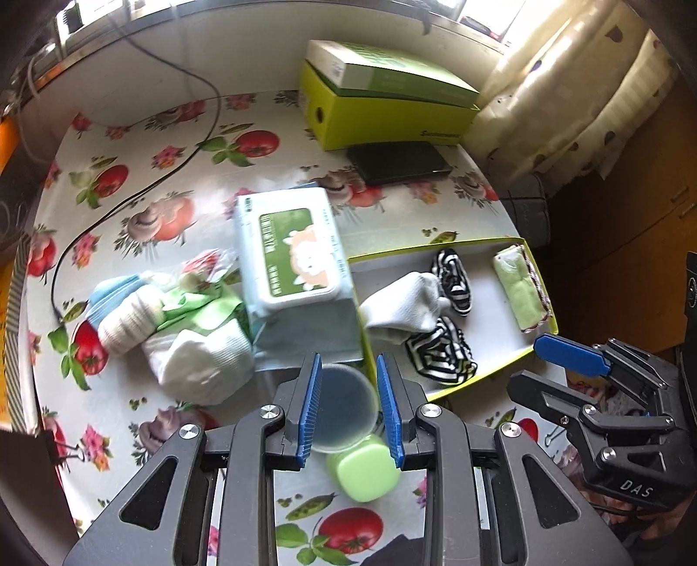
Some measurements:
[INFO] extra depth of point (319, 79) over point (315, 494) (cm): 7.2
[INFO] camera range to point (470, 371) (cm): 25.9
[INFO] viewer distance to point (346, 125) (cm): 31.6
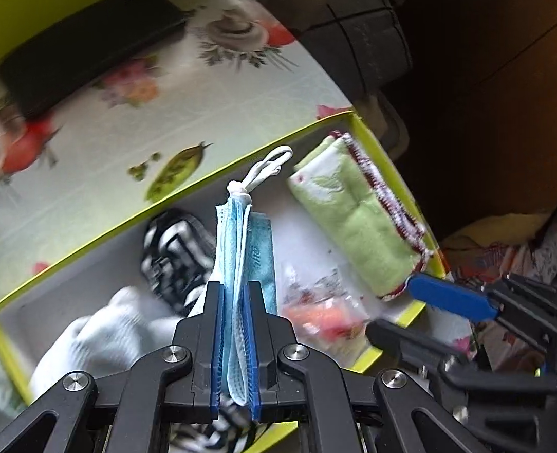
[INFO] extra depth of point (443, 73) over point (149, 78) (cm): 50.0
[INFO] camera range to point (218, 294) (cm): 11.0
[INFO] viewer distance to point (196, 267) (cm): 16.9
